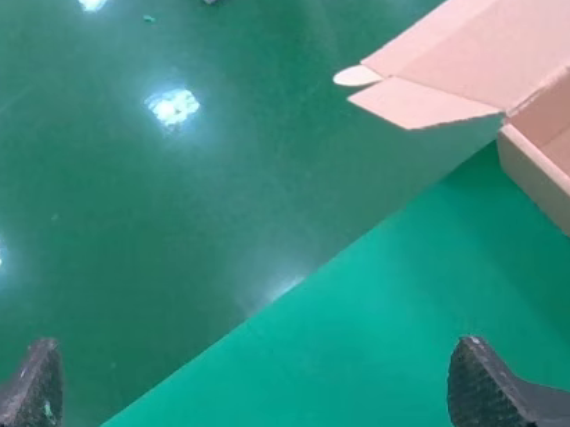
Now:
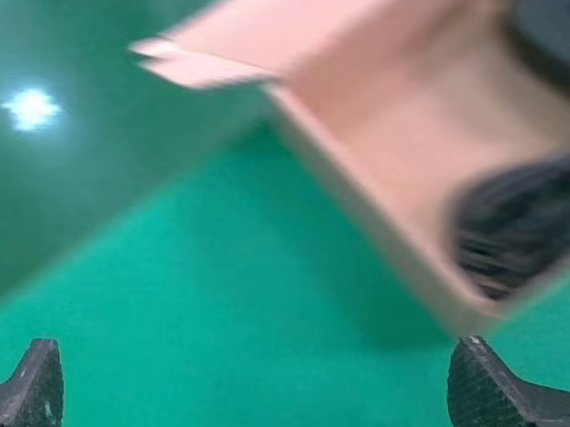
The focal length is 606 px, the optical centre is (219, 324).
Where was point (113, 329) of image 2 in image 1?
[333, 370]
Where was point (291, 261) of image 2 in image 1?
[521, 303]
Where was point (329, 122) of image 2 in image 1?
[559, 153]
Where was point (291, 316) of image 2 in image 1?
[524, 361]
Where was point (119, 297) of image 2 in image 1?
[338, 338]
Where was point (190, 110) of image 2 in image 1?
[402, 146]
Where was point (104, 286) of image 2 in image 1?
[322, 327]
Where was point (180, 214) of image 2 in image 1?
[397, 254]
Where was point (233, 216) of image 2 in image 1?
[454, 256]
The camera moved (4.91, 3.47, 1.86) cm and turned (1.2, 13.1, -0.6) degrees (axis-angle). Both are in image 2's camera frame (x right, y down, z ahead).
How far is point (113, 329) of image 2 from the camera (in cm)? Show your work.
Match in image 1: (333, 370)
Lens distortion: small
Corrected for the turn = (333, 370) rotated by (-1.2, -13.1, 0.6) degrees = (193, 382)
Parallax in x = 193 - 113 = 80 px
Pixels from centre = 193 - 219 = -26 px
Depth = (focal length * move right - pixels from centre * move ahead) / parallax = (606 * 4.91 - (-26) * 1.86) / 80 = (2975.46 - (-48.36)) / 80 = 3023.82 / 80 = 37.8 cm
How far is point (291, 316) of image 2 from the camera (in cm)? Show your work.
Match in image 1: (524, 361)
Lens distortion: small
Corrected for the turn = (524, 361) rotated by (-1.2, -13.1, 0.6) degrees = (366, 373)
Parallax in x = 366 - 291 = 75 px
Pixels from centre = 366 - 219 = 147 px
Depth = (focal length * move right - pixels from centre * move ahead) / parallax = (606 * 4.91 - 147 * 1.86) / 75 = (2975.46 - 273.42) / 75 = 2702.04 / 75 = 36.0 cm
